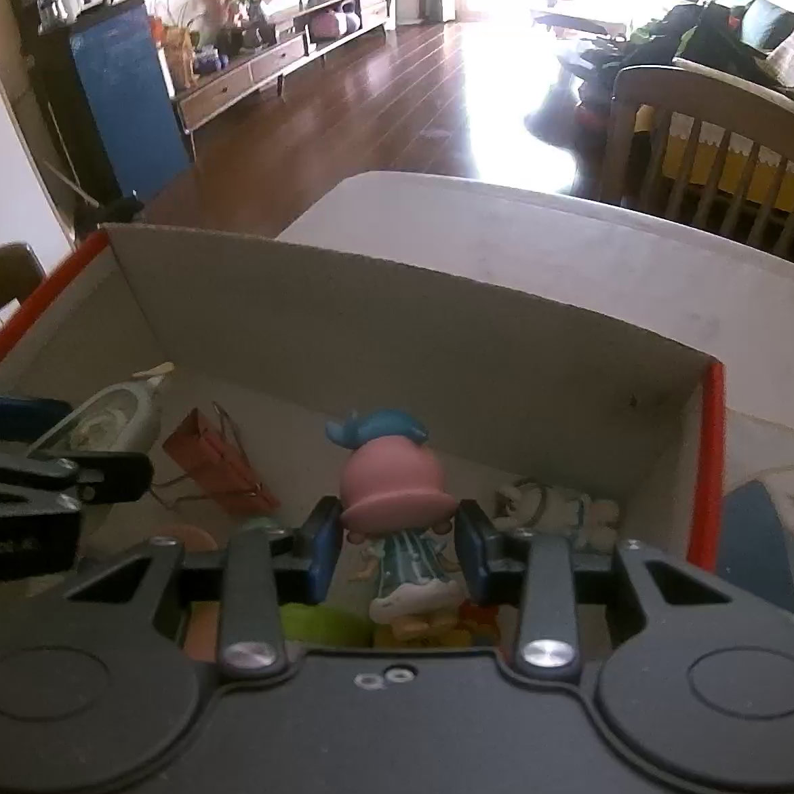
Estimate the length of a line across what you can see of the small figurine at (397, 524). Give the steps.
Physical span ≈ 2.8 cm
Endpoints: (347, 533), (452, 515)
Span in pixels = √((452 − 347)² + (533 − 515)²) = 107 px
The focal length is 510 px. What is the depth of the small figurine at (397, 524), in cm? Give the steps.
Depth = focal length × physical span ÷ span in pixels = 510 × 2.8 ÷ 107 = 13.3 cm
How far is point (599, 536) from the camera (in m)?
0.21
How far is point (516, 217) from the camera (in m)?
0.38
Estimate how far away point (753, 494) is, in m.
0.23
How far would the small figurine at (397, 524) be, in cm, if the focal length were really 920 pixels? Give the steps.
Depth = focal length × physical span ÷ span in pixels = 920 × 2.8 ÷ 107 = 24.1 cm
